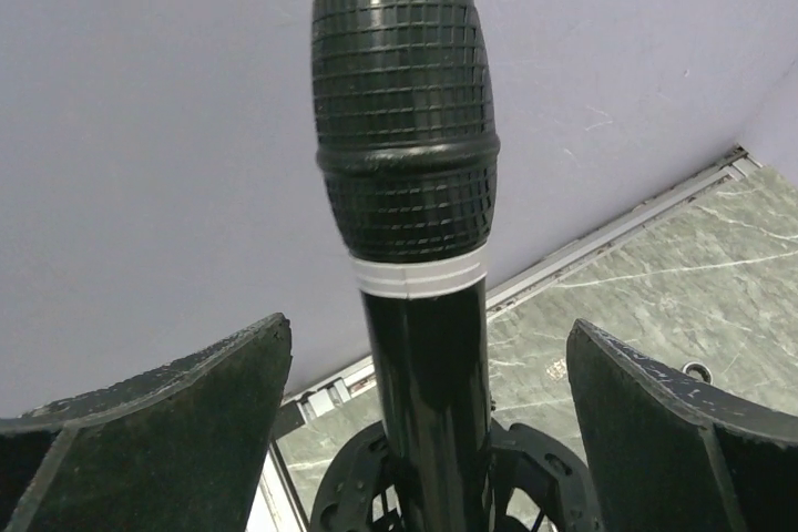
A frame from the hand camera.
The gap from the gripper tips to the black microphone is around 0.074 m.
